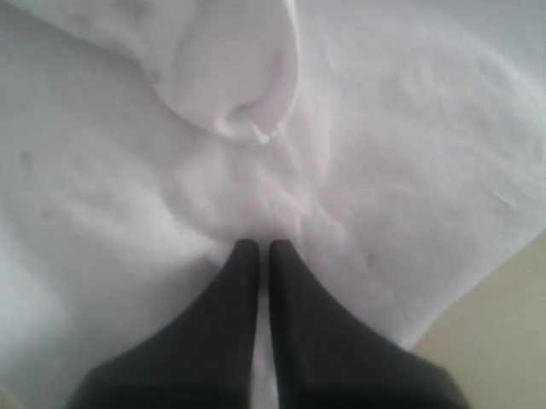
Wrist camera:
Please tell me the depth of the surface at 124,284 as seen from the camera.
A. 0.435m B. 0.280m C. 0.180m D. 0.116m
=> D
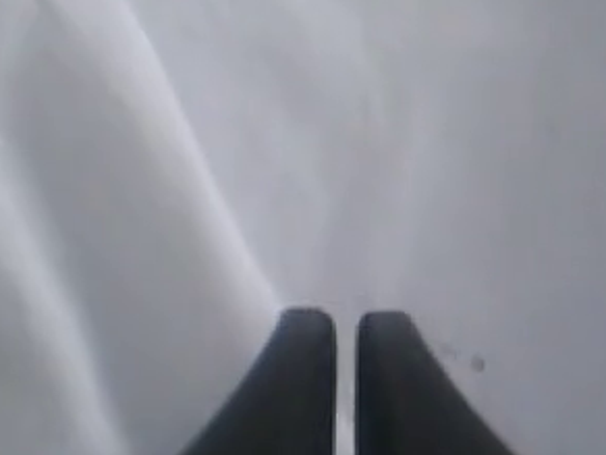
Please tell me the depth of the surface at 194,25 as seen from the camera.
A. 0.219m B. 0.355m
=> A
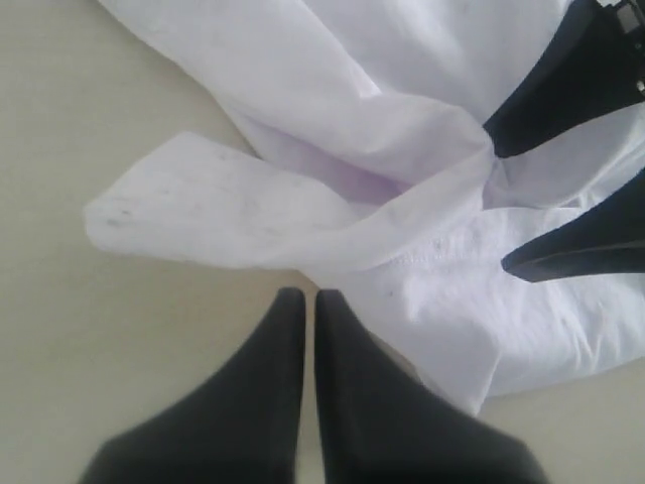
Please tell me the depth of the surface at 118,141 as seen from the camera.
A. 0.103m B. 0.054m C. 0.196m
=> C
